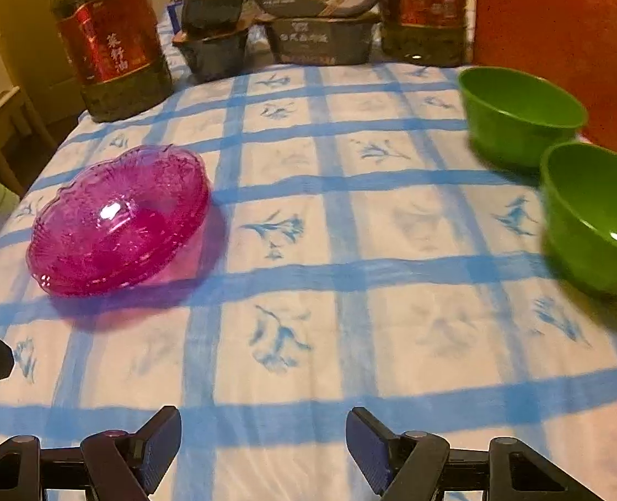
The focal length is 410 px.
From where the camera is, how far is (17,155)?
1.73 m

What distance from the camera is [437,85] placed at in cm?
56.9

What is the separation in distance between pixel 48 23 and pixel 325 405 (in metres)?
2.18

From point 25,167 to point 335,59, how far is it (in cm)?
169.5

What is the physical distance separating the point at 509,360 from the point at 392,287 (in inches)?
4.12

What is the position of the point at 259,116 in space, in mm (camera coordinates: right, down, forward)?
(-61, -183, 535)

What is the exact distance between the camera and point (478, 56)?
0.63 metres

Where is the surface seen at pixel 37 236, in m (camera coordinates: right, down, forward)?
(-0.259, -0.023, 0.338)

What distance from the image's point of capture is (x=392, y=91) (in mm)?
560

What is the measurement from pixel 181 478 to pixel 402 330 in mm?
181

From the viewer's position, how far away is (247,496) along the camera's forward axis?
211 millimetres

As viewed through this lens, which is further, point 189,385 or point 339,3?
point 339,3

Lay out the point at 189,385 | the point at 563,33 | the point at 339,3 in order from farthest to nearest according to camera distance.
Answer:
1. the point at 339,3
2. the point at 563,33
3. the point at 189,385

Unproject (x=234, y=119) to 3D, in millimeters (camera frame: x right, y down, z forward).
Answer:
(-96, -181, 538)

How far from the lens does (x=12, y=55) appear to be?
131.6 cm

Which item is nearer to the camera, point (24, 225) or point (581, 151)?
point (581, 151)

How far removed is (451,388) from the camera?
0.25 metres

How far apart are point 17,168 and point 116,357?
1.88 m

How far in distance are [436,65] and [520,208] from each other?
38.2cm

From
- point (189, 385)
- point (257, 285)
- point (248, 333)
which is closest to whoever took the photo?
point (189, 385)

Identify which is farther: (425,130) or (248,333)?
(425,130)

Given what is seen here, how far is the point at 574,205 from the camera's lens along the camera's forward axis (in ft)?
1.08

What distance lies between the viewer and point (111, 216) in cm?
39.6
